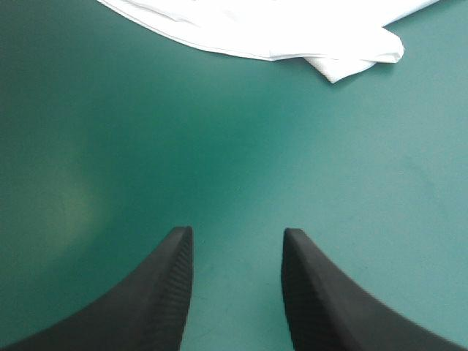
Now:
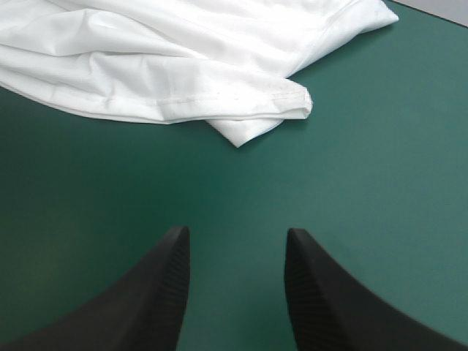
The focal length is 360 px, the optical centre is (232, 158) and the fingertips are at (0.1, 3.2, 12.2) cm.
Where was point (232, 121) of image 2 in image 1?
[329, 60]
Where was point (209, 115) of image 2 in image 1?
[309, 53]
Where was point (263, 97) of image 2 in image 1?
[359, 42]
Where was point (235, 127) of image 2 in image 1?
[331, 65]
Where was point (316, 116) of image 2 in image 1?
[406, 60]
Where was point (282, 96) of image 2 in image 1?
[377, 42]
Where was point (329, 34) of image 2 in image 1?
out of view
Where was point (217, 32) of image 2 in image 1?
out of view
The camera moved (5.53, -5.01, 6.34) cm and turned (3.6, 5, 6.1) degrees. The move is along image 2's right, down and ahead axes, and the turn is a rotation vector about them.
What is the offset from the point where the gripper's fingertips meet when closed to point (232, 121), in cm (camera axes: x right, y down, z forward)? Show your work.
Match in image 1: (329, 60)
Lens distortion: small
Without the rotation = (329, 60) rotated by (-3.6, -5, -6.1) degrees = (285, 78)
Shift in x = 285 - 232 = 53 px
Pixels from centre = 285 - 232 = 53 px
Depth = (focal length · move right - pixels from centre · move ahead) / shift = (360 · 5.53 - 53 · 6.34) / 53 = (1990.8 - 336.02) / 53 = 1654.78 / 53 = 31.2 cm
Right of the camera = (x - centre x) · depth / focal length = (232 - 232) · 31.2 / 360 = 0.0 cm
Down from the camera = (y - centre y) · depth / focal length = (121 - 158) · 31.2 / 360 = -3.2 cm
Offset = (right, down, depth) - fingertips = (0.0, -3.2, 31.2) - (0.1, 3.2, 12.2) = (-0.1, -6.4, 19.0) cm
Would the fingertips close on that exact spot? no
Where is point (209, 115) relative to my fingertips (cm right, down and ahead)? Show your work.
Match in image 1: (309, 53)
Lens distortion: small
Without the rotation = (309, 53) rotated by (-3.6, -5, -6.1) degrees = (266, 73)
Shift in x = 266 - 209 = 57 px
Pixels from centre = 266 - 232 = 34 px
Depth = (focal length · move right - pixels from centre · move ahead) / shift = (360 · 5.53 - 34 · 6.34) / 57 = (1990.8 - 215.56) / 57 = 1775.24 / 57 = 31.1 cm
Right of the camera = (x - centre x) · depth / focal length = (209 - 232) · 31.1 / 360 = -2.0 cm
Down from the camera = (y - centre y) · depth / focal length = (115 - 158) · 31.1 / 360 = -3.7 cm
Offset = (right, down, depth) - fingertips = (-2.0, -3.7, 31.1) - (0.1, 3.2, 12.2) = (-2.1, -6.9, 18.9) cm
Would the fingertips close on that exact spot? no
